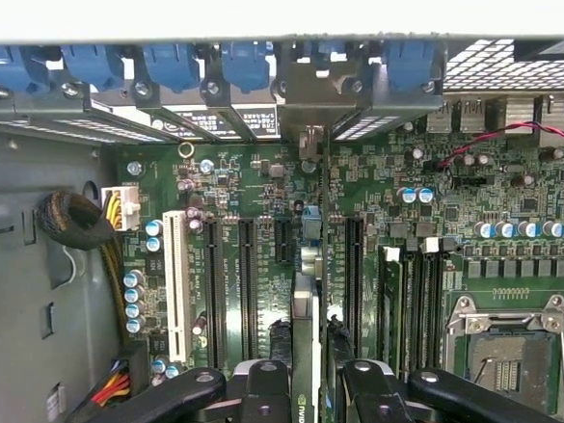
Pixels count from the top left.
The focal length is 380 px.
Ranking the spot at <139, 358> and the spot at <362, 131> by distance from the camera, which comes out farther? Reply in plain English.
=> In terms of distance to the camera, between the spot at <139, 358> and the spot at <362, 131> the larger belongs to the spot at <139, 358>.
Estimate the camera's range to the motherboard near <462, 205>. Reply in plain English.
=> From where the picture was taken, the motherboard near <462, 205> is about 21.8 cm away.
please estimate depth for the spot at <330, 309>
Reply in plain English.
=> The spot at <330, 309> lies at roughly 22.4 cm from the camera.
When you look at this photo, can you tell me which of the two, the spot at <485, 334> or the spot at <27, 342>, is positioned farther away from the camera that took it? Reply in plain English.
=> Comparing how far the spot at <485, 334> and the spot at <27, 342> are from the camera, the farther is the spot at <485, 334>.
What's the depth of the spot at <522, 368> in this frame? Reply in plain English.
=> Looking through the camera, the spot at <522, 368> is about 22.6 cm away.
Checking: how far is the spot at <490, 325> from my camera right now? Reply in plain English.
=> The depth of the spot at <490, 325> is 22.2 cm.
